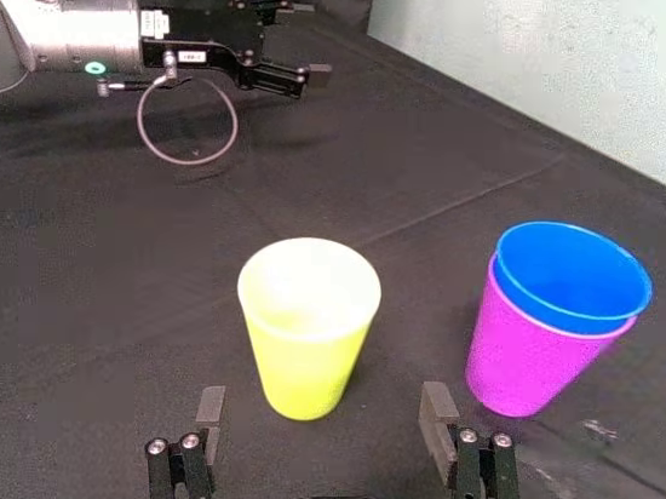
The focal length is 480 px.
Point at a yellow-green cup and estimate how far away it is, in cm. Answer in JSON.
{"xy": [308, 321], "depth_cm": 25.6}
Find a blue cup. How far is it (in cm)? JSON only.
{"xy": [570, 274], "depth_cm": 24.4}
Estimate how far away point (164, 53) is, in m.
0.367
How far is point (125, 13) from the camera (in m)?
0.349
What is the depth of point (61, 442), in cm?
24.0
